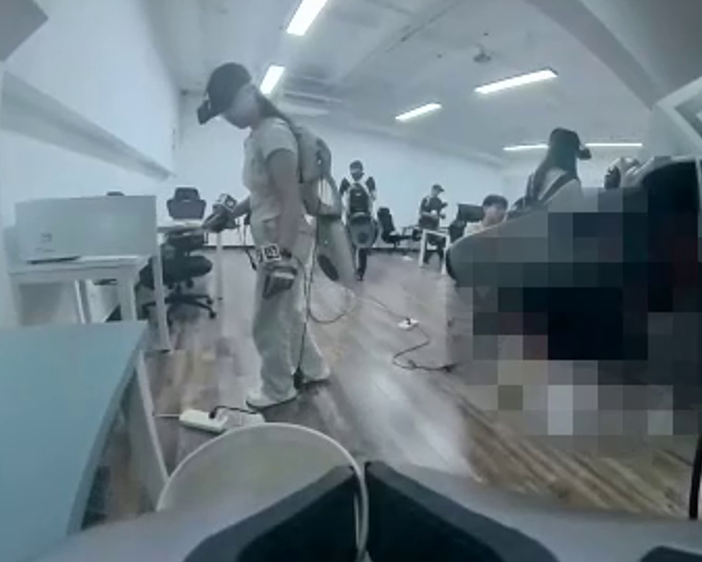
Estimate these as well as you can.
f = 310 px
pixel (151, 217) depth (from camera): 114 cm
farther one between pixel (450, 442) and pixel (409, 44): Pixel (409, 44)
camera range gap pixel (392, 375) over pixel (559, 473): 82 cm
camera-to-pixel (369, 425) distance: 143 cm
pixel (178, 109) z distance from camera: 495 cm
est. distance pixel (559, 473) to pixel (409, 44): 491 cm
